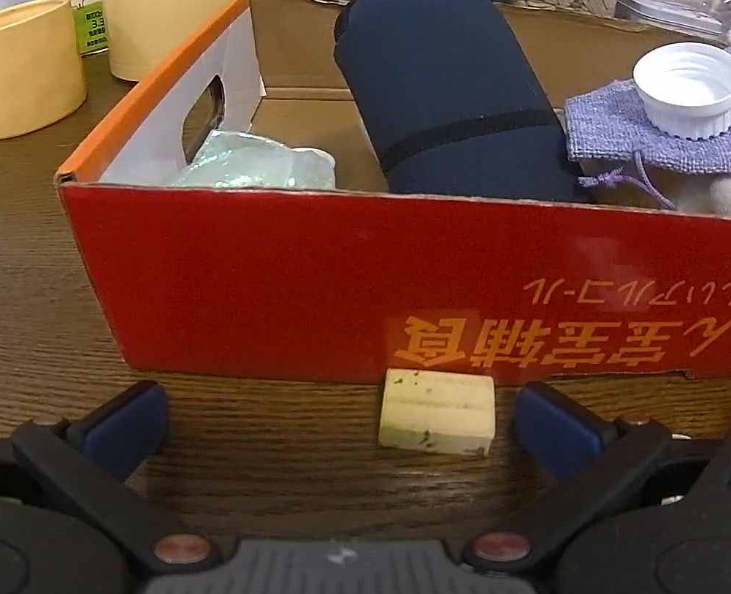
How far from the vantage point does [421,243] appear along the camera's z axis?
0.401ft

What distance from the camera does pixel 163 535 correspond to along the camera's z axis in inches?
2.49

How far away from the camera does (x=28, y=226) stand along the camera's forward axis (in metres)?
0.223

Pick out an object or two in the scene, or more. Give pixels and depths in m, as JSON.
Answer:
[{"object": "rolled navy cloth", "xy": [442, 96], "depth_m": 0.167}, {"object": "white cap", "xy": [687, 89], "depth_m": 0.151}, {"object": "yellow mug", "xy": [12, 71], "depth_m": 0.268}, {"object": "small cream block", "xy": [437, 412], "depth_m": 0.145}, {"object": "pale green packet", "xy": [253, 166], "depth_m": 0.151}, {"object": "red cardboard box", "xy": [318, 279], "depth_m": 0.131}]

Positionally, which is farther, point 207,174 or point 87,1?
point 87,1

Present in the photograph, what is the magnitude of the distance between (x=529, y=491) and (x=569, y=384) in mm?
42

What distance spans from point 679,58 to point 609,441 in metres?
0.142

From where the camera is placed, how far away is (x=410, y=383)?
0.151 meters

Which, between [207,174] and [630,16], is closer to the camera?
[207,174]

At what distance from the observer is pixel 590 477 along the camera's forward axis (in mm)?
78

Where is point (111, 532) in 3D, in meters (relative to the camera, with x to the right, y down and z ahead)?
(-0.033, 0.032, 0.062)

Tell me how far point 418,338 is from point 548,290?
0.121 ft

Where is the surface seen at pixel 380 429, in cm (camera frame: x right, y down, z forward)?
(0.4, 3.6, 14.3)

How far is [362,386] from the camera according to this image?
0.540 ft

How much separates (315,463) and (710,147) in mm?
158

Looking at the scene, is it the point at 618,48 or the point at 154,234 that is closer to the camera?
the point at 154,234

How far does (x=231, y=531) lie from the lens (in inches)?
5.04

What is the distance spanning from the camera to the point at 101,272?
13.2cm
